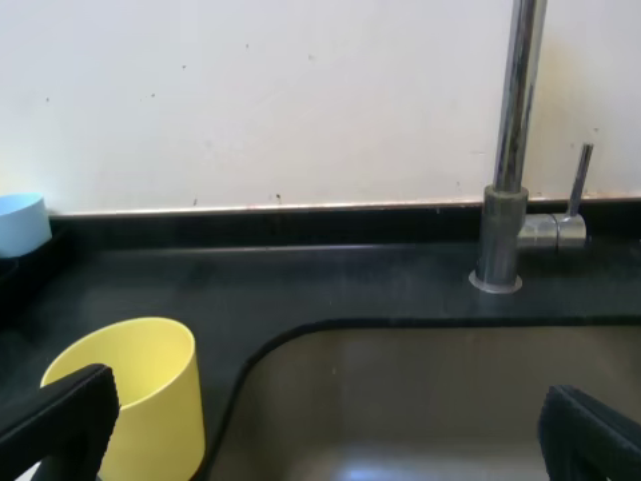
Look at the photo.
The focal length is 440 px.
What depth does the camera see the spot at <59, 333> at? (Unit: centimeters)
Roughly 39.4 centimeters from the viewpoint.

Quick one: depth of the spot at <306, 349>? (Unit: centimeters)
The depth is 36.6 centimeters.

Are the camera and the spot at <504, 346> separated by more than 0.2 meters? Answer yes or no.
yes

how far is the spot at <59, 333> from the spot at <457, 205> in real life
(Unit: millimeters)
That's roughly 414 millimeters.

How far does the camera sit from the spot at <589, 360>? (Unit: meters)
That's 0.347 meters.

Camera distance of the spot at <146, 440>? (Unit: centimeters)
I'd estimate 21.7 centimeters.

